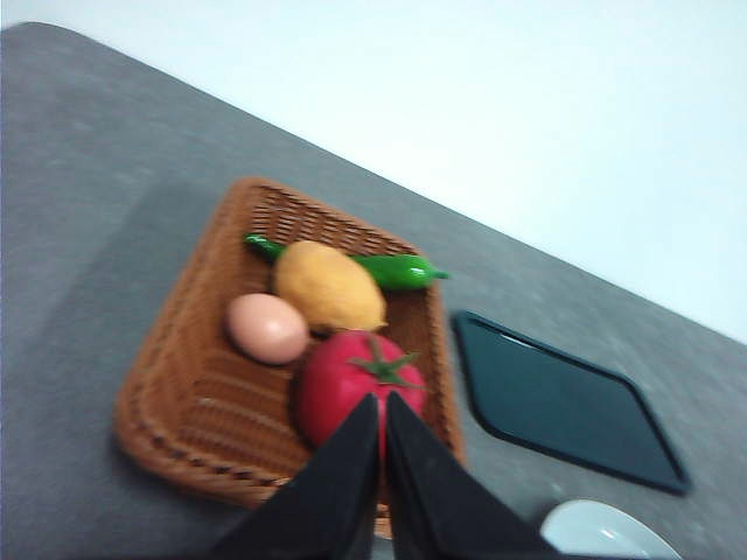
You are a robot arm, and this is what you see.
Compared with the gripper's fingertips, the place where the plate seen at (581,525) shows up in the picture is lower.
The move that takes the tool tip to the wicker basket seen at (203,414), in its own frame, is 10.9 centimeters to the left, 11.8 centimeters down and 16.8 centimeters forward.
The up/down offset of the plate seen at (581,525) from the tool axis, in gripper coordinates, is 25.6 centimeters down.
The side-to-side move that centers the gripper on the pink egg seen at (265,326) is 7.9 centimeters to the left.
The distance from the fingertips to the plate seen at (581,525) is 37.1 centimeters.
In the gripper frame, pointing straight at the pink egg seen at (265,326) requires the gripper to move down.
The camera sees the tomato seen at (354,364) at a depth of 31.8 centimeters.
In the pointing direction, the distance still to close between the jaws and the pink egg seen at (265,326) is 21.6 centimeters.
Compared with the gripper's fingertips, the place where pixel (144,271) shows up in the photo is higher.
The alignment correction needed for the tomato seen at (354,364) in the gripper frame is 1.8 centimeters to the left and 8.8 centimeters down.
